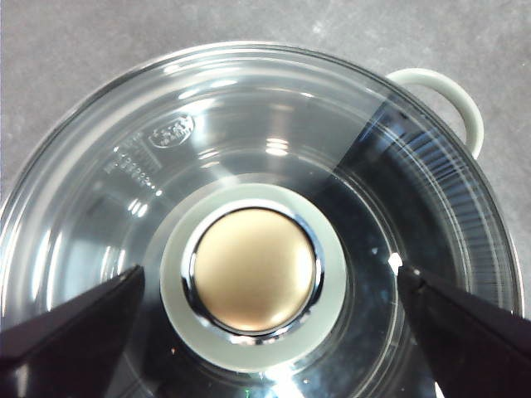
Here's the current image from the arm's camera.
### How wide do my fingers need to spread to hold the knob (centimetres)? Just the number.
4.0

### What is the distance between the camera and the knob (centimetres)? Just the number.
12.4

